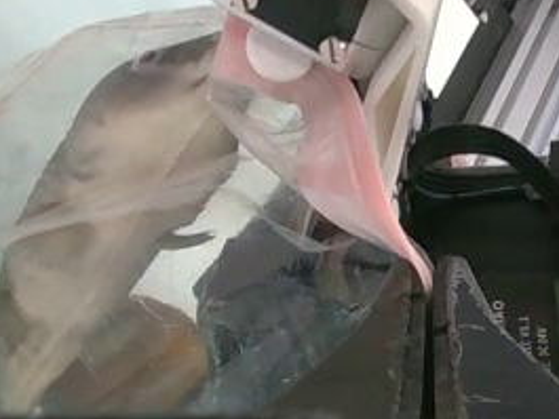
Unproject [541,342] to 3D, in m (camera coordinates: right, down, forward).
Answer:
(0.061, 0.031, 0.186)

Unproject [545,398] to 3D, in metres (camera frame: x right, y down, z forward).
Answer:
(0.027, 0.019, 0.082)

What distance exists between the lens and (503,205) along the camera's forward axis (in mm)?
193

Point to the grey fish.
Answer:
[148, 137]

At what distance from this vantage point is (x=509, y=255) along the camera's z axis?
7.47 inches

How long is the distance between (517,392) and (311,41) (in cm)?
9.7

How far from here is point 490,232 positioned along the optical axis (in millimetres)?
192

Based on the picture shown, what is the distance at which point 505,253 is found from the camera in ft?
0.624

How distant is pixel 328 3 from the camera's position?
161 mm

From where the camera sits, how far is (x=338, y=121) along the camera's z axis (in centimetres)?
16.6

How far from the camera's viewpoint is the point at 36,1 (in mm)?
400

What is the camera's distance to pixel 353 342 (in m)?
0.104
